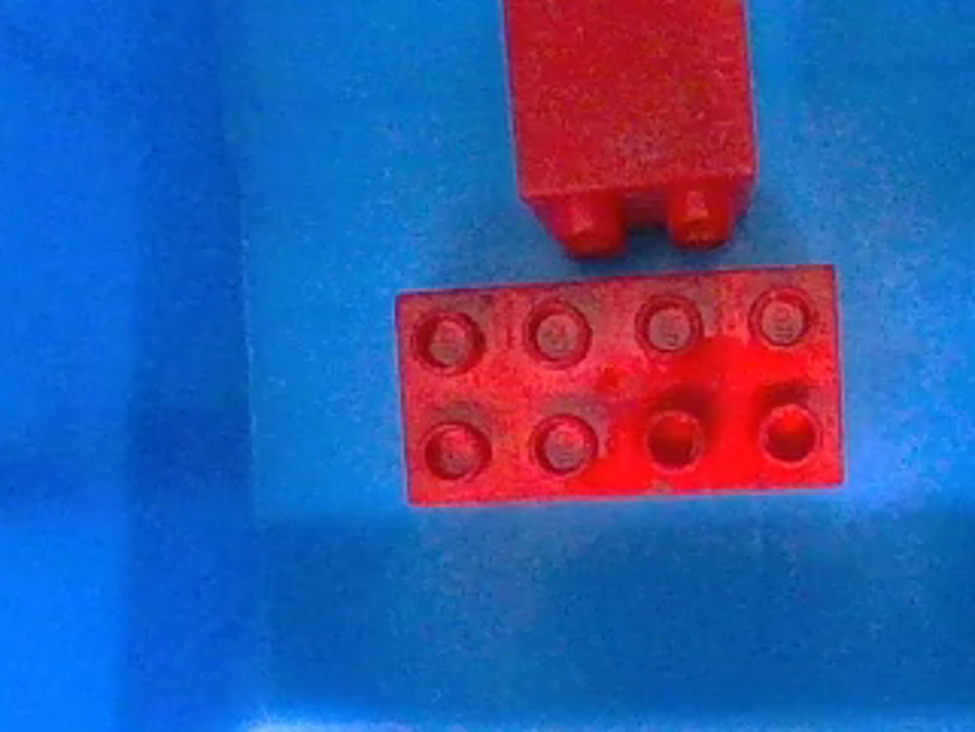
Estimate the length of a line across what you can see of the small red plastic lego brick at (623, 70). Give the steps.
Actual span ≈ 3.1 cm
Endpoints: (511, 79), (748, 61)
Span in pixels = √((748 − 511)² + (79 − 61)²) = 238 px
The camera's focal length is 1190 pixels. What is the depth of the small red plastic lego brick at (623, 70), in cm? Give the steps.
Distance = focal length × actual span ÷ span in pixels = 1190 × 3.1 ÷ 238 = 15.5 cm
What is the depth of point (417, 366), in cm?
17.4
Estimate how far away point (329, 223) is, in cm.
19.2
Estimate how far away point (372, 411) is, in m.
0.195
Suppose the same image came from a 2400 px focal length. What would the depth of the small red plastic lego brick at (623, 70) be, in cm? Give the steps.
Distance = focal length × actual span ÷ span in pixels = 2400 × 3.1 ÷ 238 = 31.3 cm
